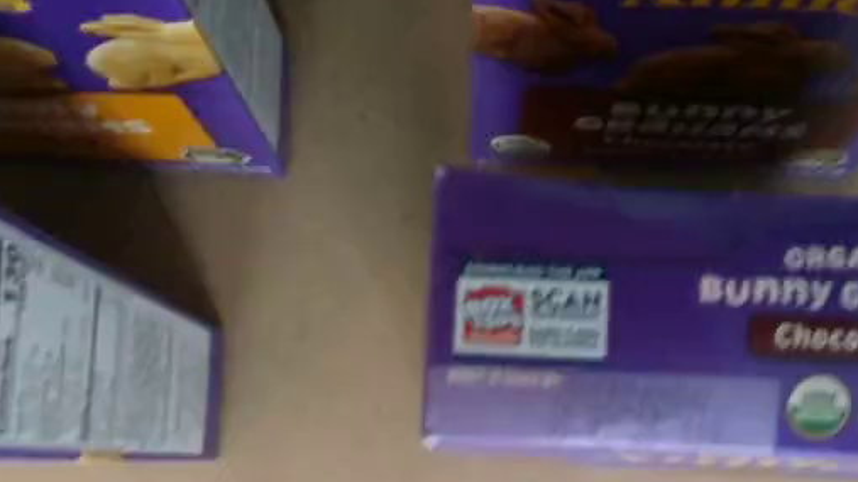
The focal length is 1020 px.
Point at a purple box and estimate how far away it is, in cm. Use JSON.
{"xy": [615, 328], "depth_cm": 16.3}
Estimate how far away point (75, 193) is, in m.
0.369
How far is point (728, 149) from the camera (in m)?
0.352
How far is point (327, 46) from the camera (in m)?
0.380
